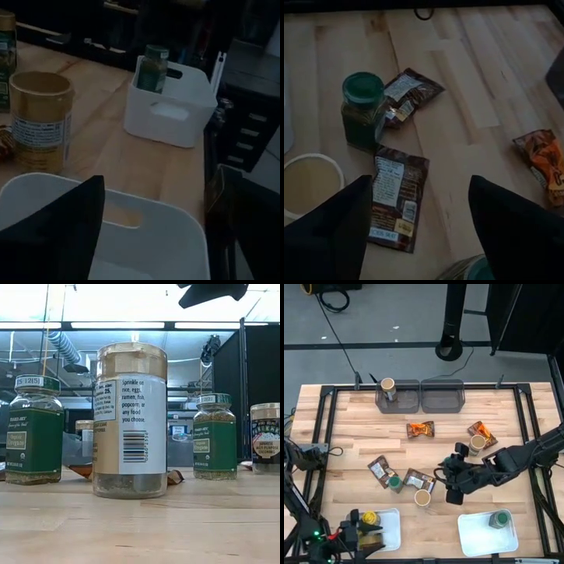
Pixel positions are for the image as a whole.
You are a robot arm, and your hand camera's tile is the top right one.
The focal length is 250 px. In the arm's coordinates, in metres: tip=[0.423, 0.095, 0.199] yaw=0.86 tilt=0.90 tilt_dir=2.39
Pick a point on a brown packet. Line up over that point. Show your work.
Brown packet: at (397, 198)
Spot straight below the gripper: (401, 251)
Offset right in the image ≈ -0.004 m
Offset up in the image ≈ 0.060 m
Image right, in the arm's axes = (cos(yaw), sin(yaw)) = (cos(0.86), sin(0.86)) = (0.652, 0.758)
Image up, in the arm's axes = (-sin(yaw), cos(yaw)) = (-0.758, 0.652)
Move = offset right * image right + offset up * image up = -0.004 * (0.652, 0.758) + 0.060 * (-0.758, 0.652) = (-0.048, 0.036) m
Goal = tip + move = (0.423, 0.095) + (-0.048, 0.036) = (0.375, 0.131) m
Length of the move = sqrt((-0.048)^2 + 0.036^2) = 0.060 m
Lined up already (within 0.02 m)? 0.060 >= 0.02, so no
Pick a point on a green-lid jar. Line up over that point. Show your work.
Green-lid jar: at (363, 109)
Spot straight below the gripper: (401, 251)
Offset right in the image ≈ -0.045 m
Offset up in the image ≈ 0.129 m
Image right, in the arm's axes = (cos(yaw), sin(yaw)) = (cos(0.86), sin(0.86)) = (0.652, 0.758)
Image up, in the arm's axes = (-sin(yaw), cos(yaw)) = (-0.758, 0.652)
Move = offset right * image right + offset up * image up = -0.045 * (0.652, 0.758) + 0.129 * (-0.758, 0.652) = (-0.127, 0.050) m
Goal = tip + move = (0.423, 0.095) + (-0.127, 0.050) = (0.296, 0.145) m
Length of the move = sqrt((-0.127)^2 + 0.050^2) = 0.136 m
Lined up already (within 0.02 m)? 0.136 >= 0.02, so no
